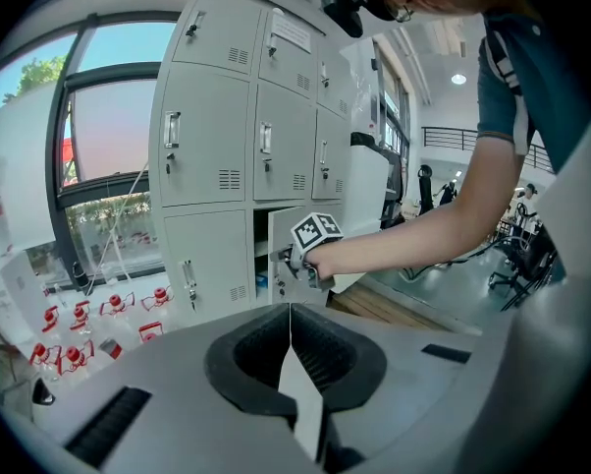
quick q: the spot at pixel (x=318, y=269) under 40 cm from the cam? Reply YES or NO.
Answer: YES
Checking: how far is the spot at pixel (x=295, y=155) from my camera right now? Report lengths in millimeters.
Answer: 581 mm
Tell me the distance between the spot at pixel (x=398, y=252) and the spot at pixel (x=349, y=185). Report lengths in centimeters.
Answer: 79.2 cm
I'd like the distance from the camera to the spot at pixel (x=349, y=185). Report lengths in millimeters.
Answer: 915 mm
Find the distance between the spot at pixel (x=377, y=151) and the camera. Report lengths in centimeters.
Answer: 92.3 cm
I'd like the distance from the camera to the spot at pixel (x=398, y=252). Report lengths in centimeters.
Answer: 23.6 cm
